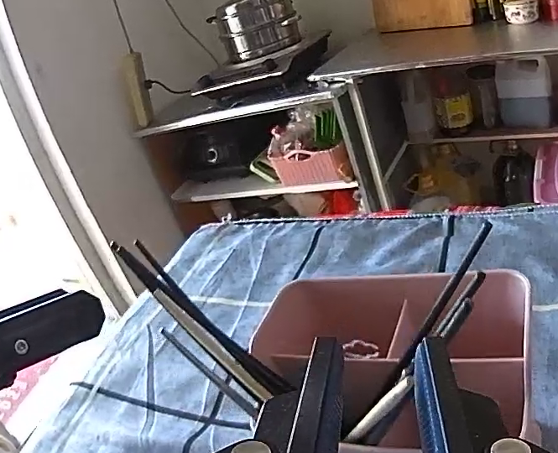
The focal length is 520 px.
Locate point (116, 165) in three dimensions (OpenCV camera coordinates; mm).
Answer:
(-518, -187, 1569)

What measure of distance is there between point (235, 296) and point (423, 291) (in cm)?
33.1

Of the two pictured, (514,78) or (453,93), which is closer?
(514,78)

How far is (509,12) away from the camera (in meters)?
1.220

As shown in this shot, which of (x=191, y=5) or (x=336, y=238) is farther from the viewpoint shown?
(x=191, y=5)

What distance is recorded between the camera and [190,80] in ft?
5.913

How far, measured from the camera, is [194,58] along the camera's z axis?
5.936 ft

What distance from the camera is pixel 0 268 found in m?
3.099

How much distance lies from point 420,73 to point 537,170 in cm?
45.5

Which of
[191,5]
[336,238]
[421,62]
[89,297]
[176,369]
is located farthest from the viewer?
[191,5]

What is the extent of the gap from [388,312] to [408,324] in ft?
0.053

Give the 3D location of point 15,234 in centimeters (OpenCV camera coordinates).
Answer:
(-198.8, 5.9, 351.0)

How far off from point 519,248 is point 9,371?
453 millimetres

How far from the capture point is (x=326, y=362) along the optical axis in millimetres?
111

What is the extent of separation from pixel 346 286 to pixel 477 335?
8.3cm

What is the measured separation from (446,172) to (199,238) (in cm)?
107.8

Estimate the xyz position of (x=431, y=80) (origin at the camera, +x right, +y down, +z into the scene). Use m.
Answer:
(0.449, -0.442, 1.464)

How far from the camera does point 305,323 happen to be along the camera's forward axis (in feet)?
1.043

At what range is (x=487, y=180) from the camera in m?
1.602

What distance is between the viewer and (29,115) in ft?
4.499

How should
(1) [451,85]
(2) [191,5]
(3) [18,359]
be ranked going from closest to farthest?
(3) [18,359], (1) [451,85], (2) [191,5]

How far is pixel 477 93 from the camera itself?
143.4 cm

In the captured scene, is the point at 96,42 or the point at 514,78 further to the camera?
the point at 96,42
